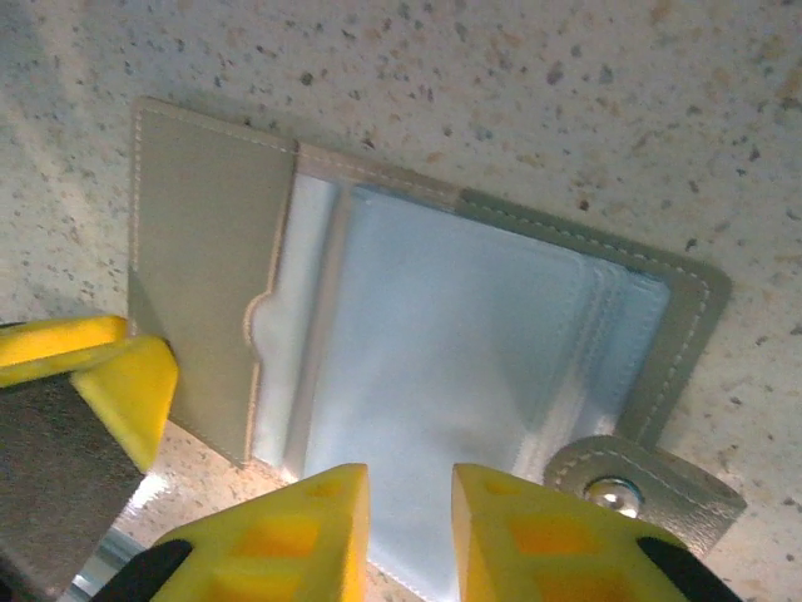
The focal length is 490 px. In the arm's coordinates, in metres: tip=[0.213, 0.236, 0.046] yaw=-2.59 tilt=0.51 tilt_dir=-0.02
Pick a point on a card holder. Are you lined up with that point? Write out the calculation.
Card holder: at (410, 325)
Where the gripper would land: (464, 424)
Error right in the picture ~ -0.015 m
Error up in the picture ~ 0.023 m
Picture right, in the arm's axes = (cos(yaw), sin(yaw)) = (cos(-2.59), sin(-2.59)) = (-0.852, -0.524)
Picture up, in the arm's axes = (-sin(yaw), cos(yaw)) = (0.524, -0.852)
Move = error right * picture right + error up * picture up = -0.015 * (-0.852, -0.524) + 0.023 * (0.524, -0.852) = (0.025, -0.012) m
Goal = tip + move = (0.213, 0.236) + (0.025, -0.012) = (0.238, 0.224) m
Distance to move = sqrt(0.025**2 + (-0.012)**2) = 0.028 m
Lined up (within 0.02 m)? 0.028 >= 0.02, so no
